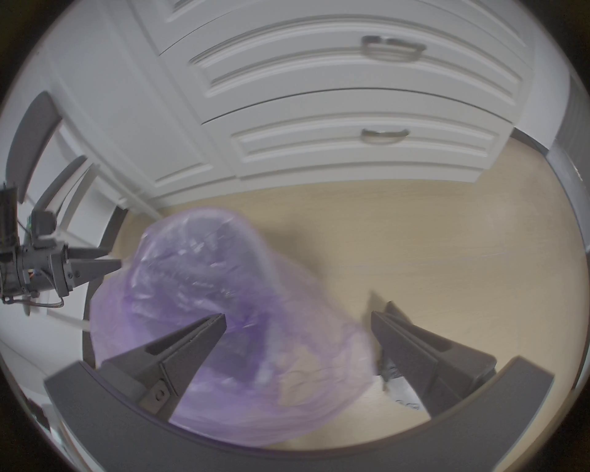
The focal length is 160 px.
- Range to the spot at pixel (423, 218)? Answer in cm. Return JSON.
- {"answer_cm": 35.0}
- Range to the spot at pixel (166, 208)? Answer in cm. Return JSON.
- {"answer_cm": 61.6}
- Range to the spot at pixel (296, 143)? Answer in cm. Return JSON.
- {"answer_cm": 33.9}
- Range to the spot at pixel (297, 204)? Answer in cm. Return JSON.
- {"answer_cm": 45.2}
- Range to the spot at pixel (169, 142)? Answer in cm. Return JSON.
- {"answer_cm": 31.5}
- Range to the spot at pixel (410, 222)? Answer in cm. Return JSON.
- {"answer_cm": 35.5}
